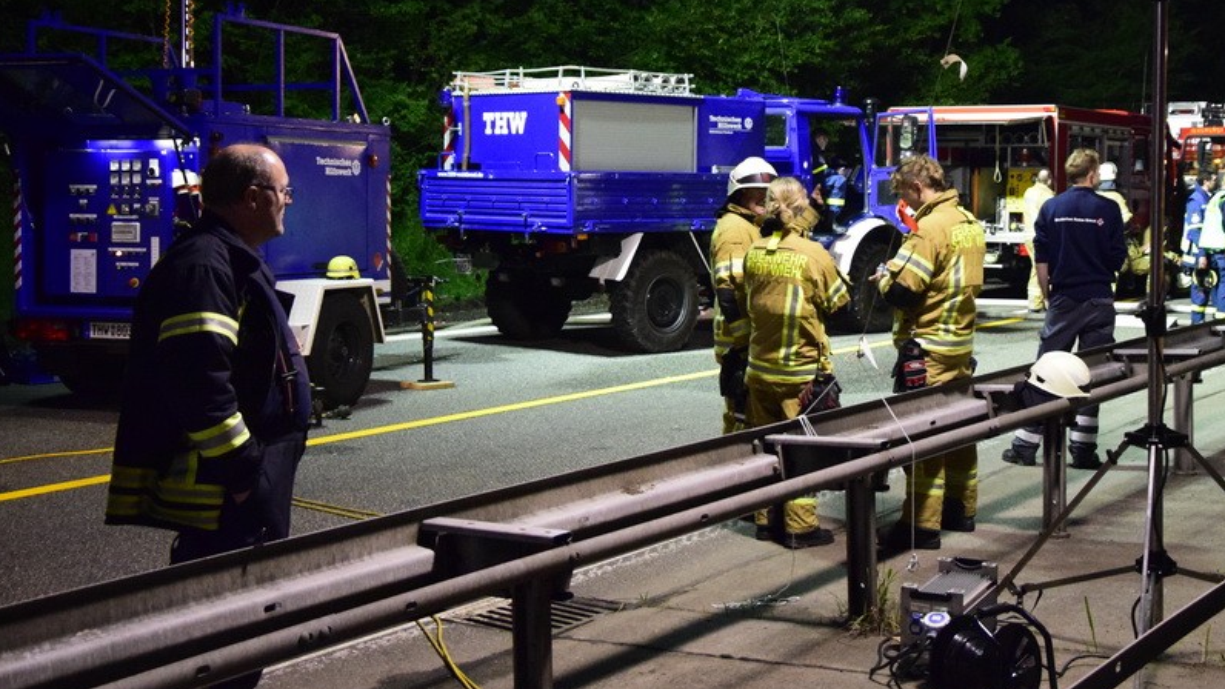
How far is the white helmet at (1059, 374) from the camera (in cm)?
611.7
